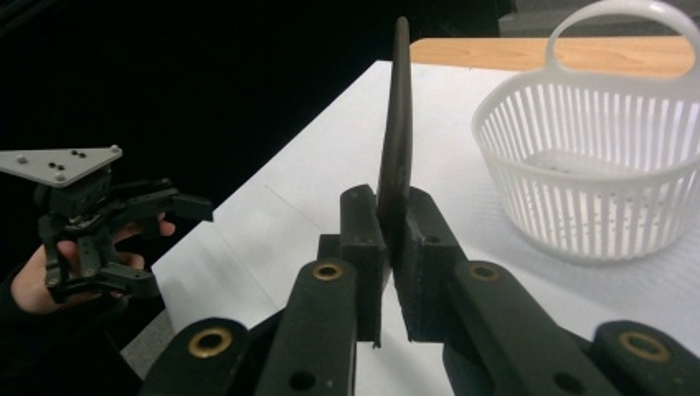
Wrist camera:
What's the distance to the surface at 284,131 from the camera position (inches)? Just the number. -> 49.2
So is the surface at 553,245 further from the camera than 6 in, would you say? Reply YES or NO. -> YES
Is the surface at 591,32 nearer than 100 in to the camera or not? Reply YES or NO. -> YES
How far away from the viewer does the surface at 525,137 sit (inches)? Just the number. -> 12.3
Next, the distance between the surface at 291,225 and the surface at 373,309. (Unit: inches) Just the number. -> 14.7
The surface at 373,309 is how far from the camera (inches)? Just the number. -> 3.1
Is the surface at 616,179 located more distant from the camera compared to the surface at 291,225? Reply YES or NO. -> NO
